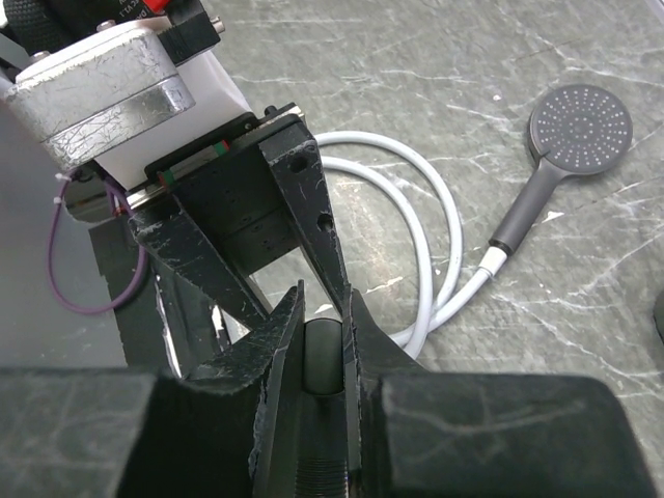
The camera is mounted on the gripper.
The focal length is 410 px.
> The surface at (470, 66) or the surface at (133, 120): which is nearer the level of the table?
The surface at (470, 66)
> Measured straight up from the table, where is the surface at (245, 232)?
11.2 in
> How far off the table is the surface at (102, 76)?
15.4 in
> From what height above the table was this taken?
18.8 in
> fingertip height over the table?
13.0 in
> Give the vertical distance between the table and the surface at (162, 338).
0.0 in
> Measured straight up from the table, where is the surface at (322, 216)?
11.9 in
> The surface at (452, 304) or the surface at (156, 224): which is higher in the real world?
The surface at (156, 224)
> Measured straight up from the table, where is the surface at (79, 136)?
15.2 in
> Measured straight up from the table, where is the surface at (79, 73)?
15.5 in
